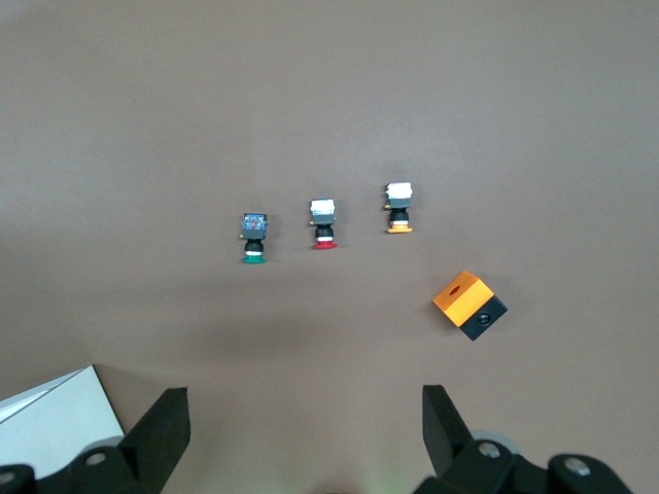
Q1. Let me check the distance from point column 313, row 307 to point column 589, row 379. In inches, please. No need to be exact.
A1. About 19 inches

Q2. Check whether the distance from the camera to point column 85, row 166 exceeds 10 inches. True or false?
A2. True

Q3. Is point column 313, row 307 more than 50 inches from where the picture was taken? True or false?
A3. False

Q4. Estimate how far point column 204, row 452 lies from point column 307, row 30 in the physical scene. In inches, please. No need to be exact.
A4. About 29 inches

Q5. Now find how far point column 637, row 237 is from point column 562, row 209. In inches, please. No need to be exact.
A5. About 5 inches

